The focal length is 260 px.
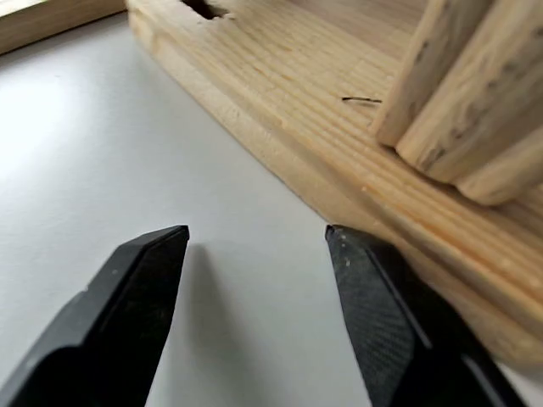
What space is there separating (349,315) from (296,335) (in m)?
0.021

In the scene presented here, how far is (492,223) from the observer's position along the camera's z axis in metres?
0.079

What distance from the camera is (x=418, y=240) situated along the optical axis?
0.080 meters

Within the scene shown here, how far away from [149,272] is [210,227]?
41 millimetres

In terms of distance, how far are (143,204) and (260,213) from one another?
5.1 centimetres

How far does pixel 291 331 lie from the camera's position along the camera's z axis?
3.52 inches

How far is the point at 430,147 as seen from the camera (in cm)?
7.6

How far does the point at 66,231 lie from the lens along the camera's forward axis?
10.5 cm

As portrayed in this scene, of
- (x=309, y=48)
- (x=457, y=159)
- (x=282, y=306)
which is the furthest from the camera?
(x=309, y=48)

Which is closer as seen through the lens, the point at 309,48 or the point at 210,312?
the point at 210,312

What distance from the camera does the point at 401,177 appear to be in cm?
8.8

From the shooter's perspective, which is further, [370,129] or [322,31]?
[322,31]

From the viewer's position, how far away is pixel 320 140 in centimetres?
9.7

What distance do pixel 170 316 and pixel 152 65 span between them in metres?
0.154

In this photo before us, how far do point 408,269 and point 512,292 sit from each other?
0.109 ft

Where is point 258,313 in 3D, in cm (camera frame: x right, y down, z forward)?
(-0.3, 3.4, 9.2)

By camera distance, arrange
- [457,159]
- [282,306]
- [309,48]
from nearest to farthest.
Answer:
[457,159]
[282,306]
[309,48]

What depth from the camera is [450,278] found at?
81mm

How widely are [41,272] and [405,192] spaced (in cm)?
13.3

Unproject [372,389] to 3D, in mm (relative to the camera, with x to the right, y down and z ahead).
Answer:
(27, 44, 67)

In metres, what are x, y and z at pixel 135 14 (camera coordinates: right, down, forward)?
(-0.078, -0.121, 0.152)

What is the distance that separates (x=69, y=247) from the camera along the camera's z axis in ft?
0.333

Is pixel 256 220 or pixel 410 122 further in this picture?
pixel 256 220
